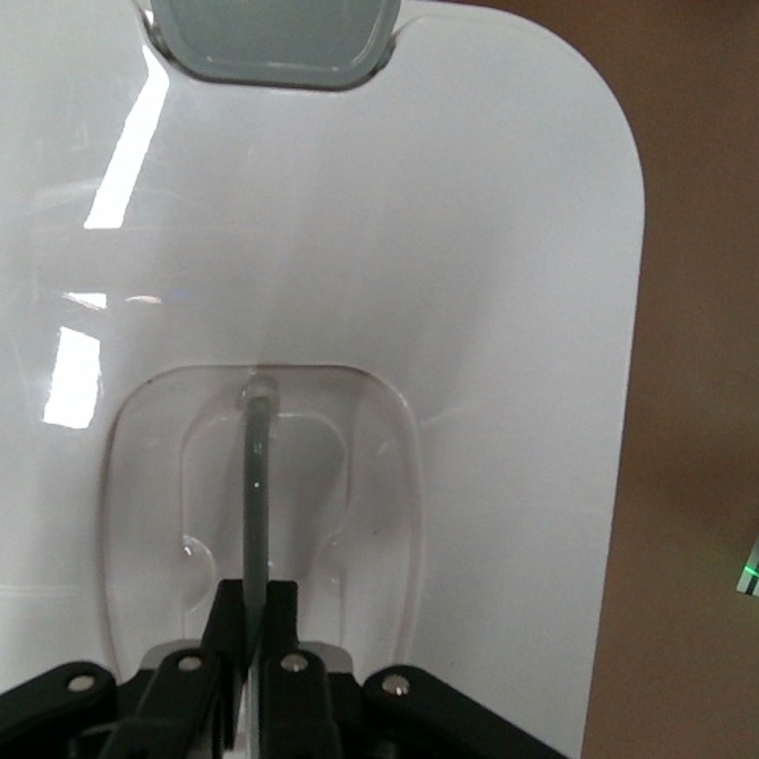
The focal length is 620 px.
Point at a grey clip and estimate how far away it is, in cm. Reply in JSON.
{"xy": [269, 41], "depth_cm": 17.3}
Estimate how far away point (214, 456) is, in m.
0.197
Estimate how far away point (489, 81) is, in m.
0.182
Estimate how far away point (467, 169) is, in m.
0.190
